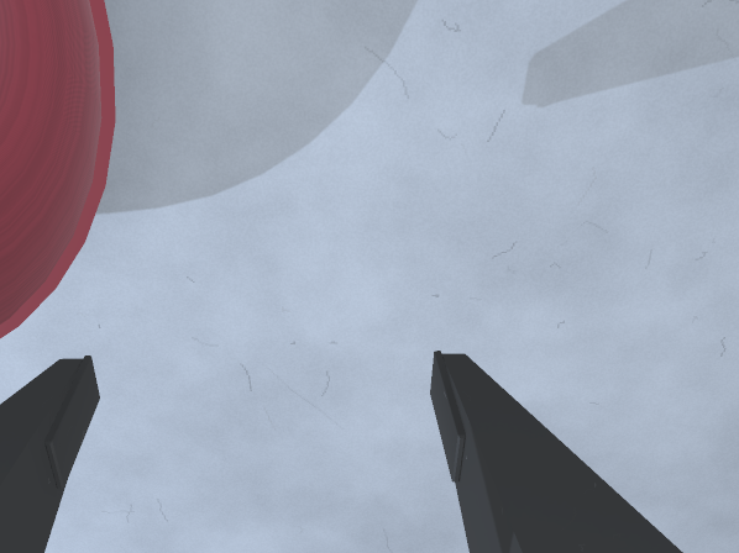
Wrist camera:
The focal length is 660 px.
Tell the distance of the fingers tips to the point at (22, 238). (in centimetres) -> Approximately 8.4 centimetres
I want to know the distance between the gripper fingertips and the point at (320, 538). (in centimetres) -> Approximately 16.3 centimetres
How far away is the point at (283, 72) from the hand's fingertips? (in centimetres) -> Approximately 9.2 centimetres
